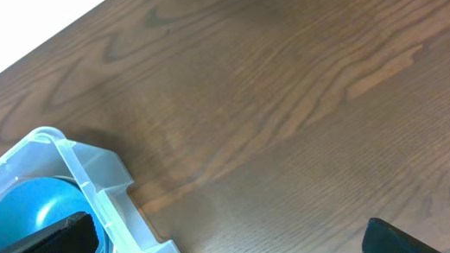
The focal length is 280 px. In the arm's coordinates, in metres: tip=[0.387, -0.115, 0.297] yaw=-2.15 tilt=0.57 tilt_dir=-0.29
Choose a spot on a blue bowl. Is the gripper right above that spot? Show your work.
Blue bowl: pixel (44, 199)
Spot straight below the gripper: (264, 186)
Error right in the picture: about -0.305 m
Error up in the picture: about -0.021 m
Picture right, in the arm's axes = (cos(yaw), sin(yaw)) = (cos(-2.15), sin(-2.15)) = (-0.547, -0.837)
Picture up, in the arm's axes = (-sin(yaw), cos(yaw)) = (0.837, -0.547)
Move = error right * picture right + error up * picture up = -0.305 * (-0.547, -0.837) + (-0.021) * (0.837, -0.547) = (0.149, 0.267) m
New position = tip + move = (0.387, -0.115) + (0.149, 0.267) = (0.536, 0.152) m
Length of the move = sqrt(0.149^2 + 0.267^2) = 0.306 m
Lined up (within 0.02 m)? 0.306 >= 0.02, so no
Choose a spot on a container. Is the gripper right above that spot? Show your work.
Container: pixel (47, 154)
Spot straight below the gripper: (264, 186)
Error right in the picture: about -0.268 m
Error up in the picture: about 0.039 m
Picture right, in the arm's axes = (cos(yaw), sin(yaw)) = (cos(-2.15), sin(-2.15)) = (-0.547, -0.837)
Picture up, in the arm's axes = (-sin(yaw), cos(yaw)) = (0.837, -0.547)
Move = error right * picture right + error up * picture up = -0.268 * (-0.547, -0.837) + 0.039 * (0.837, -0.547) = (0.179, 0.203) m
New position = tip + move = (0.387, -0.115) + (0.179, 0.203) = (0.566, 0.088) m
Length of the move = sqrt(0.179^2 + 0.203^2) = 0.271 m
Lined up (within 0.02 m)? 0.271 >= 0.02, so no
